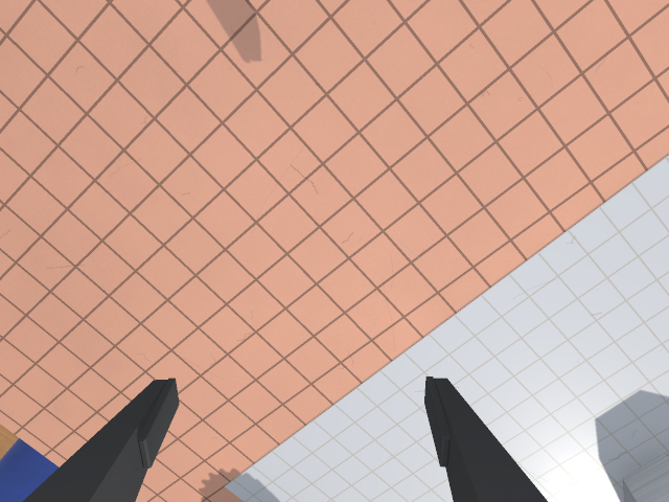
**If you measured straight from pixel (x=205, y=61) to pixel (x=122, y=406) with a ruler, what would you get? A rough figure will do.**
0.13 meters

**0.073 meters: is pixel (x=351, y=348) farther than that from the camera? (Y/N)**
Y

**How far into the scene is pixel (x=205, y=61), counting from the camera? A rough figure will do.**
0.14 meters

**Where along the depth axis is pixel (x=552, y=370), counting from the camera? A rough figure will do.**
0.18 meters

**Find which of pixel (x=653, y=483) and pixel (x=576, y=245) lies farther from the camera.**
pixel (x=653, y=483)

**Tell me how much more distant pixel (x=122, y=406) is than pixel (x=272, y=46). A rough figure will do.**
0.05 meters

